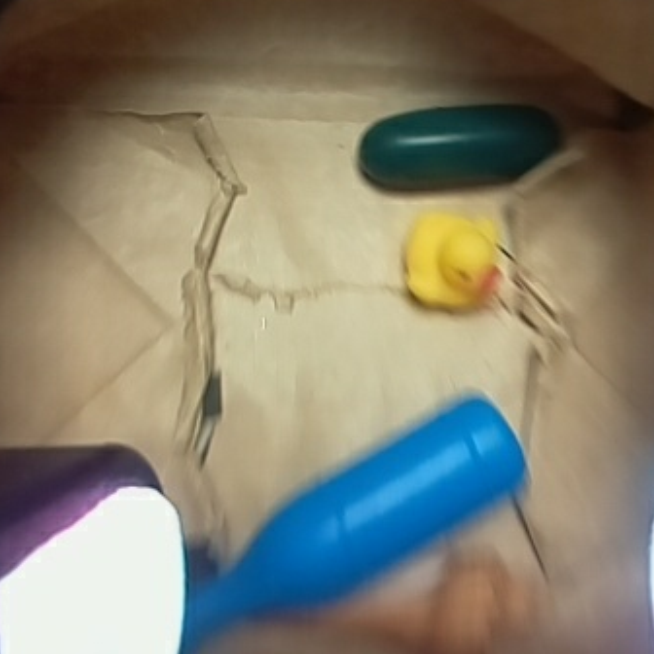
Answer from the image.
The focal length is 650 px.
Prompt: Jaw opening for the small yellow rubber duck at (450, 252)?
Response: 1.2 inches

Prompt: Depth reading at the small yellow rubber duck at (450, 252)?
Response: 8.2 inches

